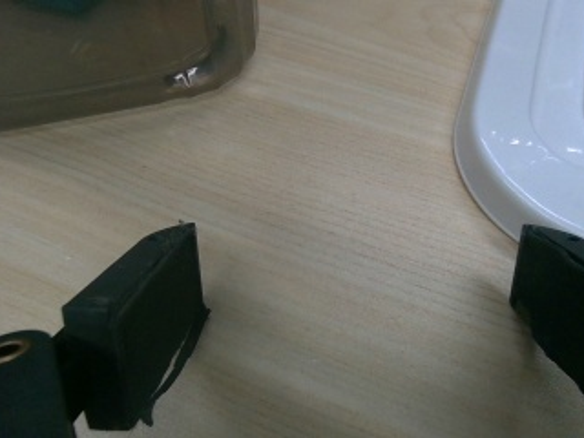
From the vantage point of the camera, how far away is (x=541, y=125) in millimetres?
113

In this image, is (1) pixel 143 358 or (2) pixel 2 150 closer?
(1) pixel 143 358

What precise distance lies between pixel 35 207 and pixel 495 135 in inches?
5.43

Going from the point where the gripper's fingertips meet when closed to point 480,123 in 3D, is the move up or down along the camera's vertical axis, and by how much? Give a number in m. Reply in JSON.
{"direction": "up", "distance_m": 0.035}

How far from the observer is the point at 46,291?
111 mm

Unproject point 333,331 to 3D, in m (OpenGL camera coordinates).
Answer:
(0.011, -0.028, -0.100)

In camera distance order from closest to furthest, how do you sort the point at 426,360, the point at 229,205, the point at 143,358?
the point at 143,358, the point at 426,360, the point at 229,205

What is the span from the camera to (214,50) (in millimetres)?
149

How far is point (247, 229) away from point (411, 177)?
52mm

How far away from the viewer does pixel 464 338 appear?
0.096 meters

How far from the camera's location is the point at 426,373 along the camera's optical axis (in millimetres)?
93

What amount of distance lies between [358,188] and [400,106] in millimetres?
37

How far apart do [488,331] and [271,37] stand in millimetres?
129

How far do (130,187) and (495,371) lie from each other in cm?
11.4

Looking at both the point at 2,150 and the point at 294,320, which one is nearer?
the point at 294,320

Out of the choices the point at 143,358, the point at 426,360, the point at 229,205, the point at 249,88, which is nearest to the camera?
the point at 143,358

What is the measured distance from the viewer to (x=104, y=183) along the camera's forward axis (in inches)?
5.00

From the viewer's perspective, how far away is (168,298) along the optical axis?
0.075m

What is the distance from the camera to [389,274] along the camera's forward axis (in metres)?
0.106

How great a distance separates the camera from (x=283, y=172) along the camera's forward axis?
4.89 inches

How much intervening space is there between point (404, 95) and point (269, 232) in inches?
2.72

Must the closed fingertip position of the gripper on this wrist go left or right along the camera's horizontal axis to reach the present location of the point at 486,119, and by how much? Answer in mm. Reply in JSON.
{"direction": "right", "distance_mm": 40}

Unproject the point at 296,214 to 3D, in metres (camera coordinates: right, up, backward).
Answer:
(0.002, 0.001, -0.117)

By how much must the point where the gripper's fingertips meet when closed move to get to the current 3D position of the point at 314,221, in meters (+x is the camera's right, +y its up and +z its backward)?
(-0.011, 0.006, -0.004)

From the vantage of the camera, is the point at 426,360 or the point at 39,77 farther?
the point at 39,77

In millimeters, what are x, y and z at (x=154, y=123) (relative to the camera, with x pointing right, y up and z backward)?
(-46, 32, -137)

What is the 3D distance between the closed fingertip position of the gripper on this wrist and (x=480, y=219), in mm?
38
